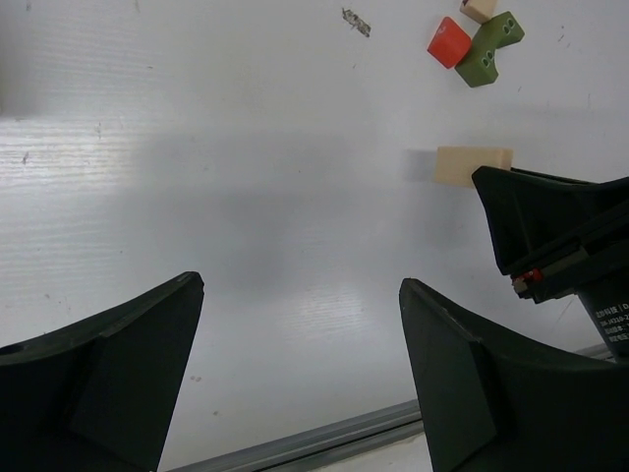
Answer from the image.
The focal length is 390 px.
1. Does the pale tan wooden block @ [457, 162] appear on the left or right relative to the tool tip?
right
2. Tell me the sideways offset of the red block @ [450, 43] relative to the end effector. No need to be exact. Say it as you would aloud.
right by thirteen centimetres
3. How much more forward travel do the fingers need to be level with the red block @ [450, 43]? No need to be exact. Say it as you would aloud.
twenty-eight centimetres
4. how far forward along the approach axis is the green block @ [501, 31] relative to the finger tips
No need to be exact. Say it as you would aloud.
thirty centimetres
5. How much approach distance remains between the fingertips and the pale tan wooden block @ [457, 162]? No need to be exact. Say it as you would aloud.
fifteen centimetres
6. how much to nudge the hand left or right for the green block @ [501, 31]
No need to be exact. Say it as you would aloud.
right by eighteen centimetres
